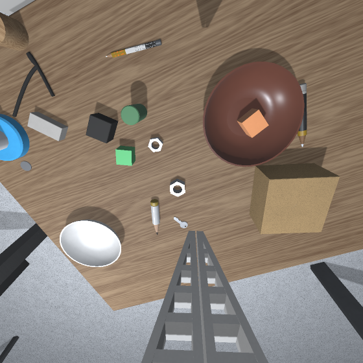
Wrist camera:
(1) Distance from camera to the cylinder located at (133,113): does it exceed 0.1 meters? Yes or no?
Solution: yes
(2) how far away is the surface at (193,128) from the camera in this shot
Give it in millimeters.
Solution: 365 millimeters
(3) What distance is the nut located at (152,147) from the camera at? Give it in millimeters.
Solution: 371 millimeters
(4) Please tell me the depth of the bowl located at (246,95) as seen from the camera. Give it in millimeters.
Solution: 336 millimeters
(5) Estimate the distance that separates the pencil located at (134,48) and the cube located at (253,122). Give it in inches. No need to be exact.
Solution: 9 inches
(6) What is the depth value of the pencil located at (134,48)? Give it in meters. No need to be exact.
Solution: 0.31 meters
